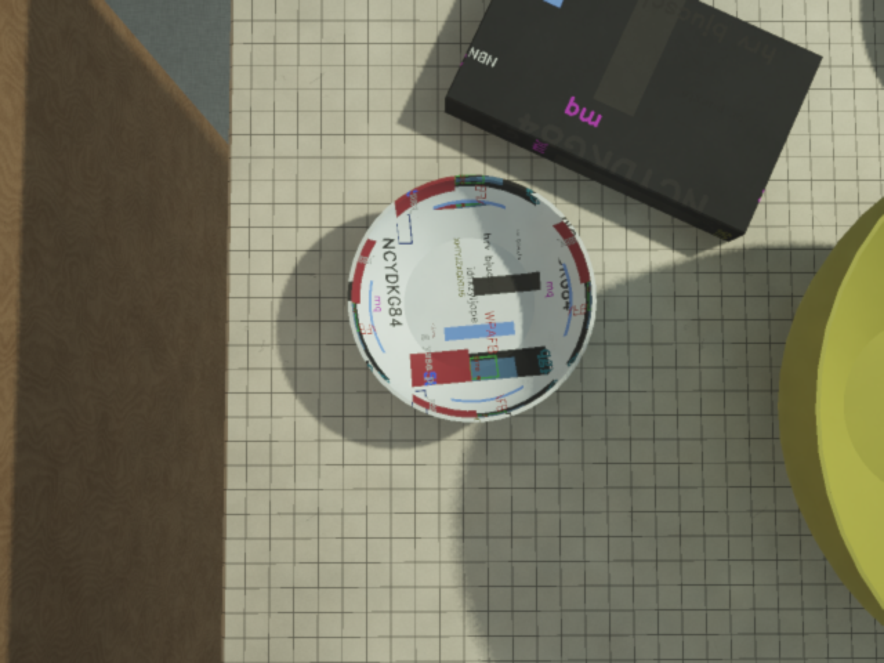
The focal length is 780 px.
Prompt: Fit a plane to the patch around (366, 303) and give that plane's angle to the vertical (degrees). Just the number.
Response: 38

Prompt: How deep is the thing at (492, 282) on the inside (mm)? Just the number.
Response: 27

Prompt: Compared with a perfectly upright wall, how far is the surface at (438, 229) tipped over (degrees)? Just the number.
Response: 54

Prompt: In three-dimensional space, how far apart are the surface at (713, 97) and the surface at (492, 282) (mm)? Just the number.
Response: 133

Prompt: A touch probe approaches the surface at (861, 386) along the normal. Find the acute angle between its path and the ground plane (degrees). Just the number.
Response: 90

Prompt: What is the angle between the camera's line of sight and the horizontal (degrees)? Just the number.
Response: 86

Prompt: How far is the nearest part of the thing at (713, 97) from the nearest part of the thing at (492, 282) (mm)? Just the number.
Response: 26

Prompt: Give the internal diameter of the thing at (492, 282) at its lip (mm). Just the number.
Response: 106

